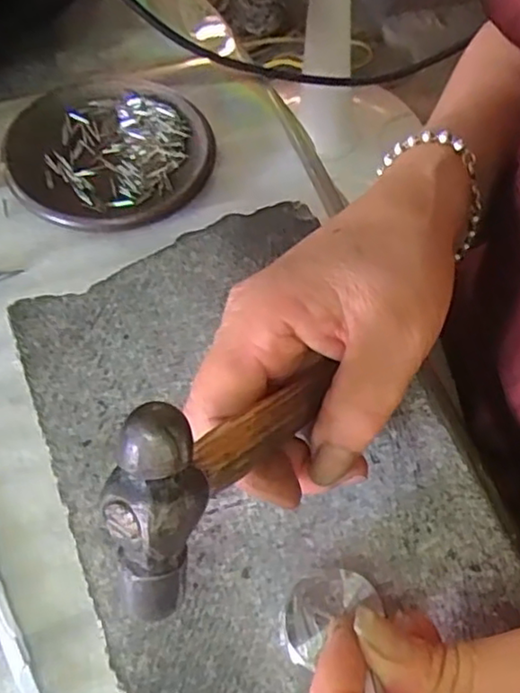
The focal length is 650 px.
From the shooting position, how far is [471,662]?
0.550 ft

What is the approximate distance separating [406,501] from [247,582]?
0.225 feet

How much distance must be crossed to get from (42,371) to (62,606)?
0.100 meters

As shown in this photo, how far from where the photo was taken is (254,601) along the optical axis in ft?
0.745

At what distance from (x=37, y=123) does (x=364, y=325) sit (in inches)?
11.32

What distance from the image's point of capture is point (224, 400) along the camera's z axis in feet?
0.670

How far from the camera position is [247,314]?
207 millimetres

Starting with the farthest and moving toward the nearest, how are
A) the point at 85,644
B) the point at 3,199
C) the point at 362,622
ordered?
the point at 3,199 → the point at 85,644 → the point at 362,622

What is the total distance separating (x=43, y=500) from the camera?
30.6 centimetres

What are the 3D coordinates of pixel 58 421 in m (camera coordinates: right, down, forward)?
(-0.077, 0.030, 0.264)

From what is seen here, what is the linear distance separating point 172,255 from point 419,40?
1255 millimetres

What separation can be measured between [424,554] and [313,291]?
4.30 inches

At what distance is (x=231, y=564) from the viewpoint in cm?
23.5

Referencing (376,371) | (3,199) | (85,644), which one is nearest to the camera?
(376,371)

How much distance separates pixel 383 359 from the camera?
20.5 cm

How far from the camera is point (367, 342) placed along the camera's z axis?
206mm

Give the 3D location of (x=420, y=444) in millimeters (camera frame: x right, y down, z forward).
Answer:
(66, 41, 259)

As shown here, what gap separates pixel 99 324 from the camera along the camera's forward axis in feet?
0.941

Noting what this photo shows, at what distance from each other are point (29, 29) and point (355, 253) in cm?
37.1

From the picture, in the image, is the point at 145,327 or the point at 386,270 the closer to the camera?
the point at 386,270

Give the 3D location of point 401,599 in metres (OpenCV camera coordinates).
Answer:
(0.052, 0.092, 0.227)

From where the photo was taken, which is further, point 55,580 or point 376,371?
point 55,580

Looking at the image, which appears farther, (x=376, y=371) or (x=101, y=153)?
(x=101, y=153)
